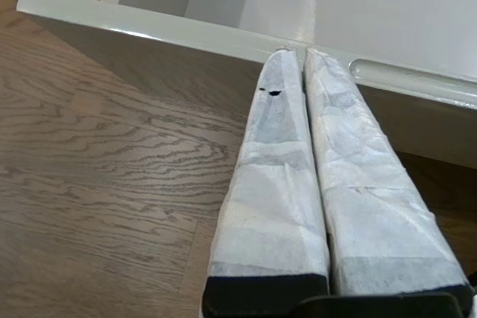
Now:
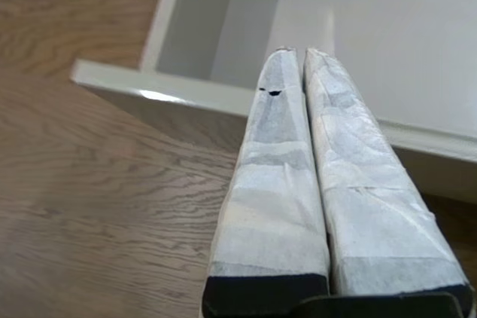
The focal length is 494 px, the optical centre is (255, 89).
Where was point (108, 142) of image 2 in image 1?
[74, 99]
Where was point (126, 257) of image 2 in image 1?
[92, 219]
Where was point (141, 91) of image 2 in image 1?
[101, 25]
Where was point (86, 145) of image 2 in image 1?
[50, 101]
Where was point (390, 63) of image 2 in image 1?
[383, 13]
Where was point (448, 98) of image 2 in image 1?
[443, 52]
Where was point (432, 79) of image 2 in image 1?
[427, 31]
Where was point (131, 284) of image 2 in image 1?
[97, 247]
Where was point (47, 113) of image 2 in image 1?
[8, 66]
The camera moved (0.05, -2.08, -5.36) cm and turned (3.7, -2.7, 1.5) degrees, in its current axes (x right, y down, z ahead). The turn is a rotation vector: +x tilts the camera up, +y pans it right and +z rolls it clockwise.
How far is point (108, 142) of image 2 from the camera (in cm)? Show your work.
Same point in image 1: (74, 99)
Lens distortion: small
With the camera's turn undone = (74, 99) rotated by (-3.7, 2.7, -1.5) degrees = (100, 135)
Shift in x = 100 - 108 = -8 px, too small to triangulate
Estimated depth ≈ 101.5 cm
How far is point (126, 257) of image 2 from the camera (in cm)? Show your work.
Same point in image 1: (92, 219)
Lens distortion: small
With the camera's turn undone = (92, 219) rotated by (-3.7, 2.7, -1.5) degrees = (118, 256)
Shift in x = 118 - 126 = -8 px, too small to triangulate
Estimated depth ≈ 94.3 cm
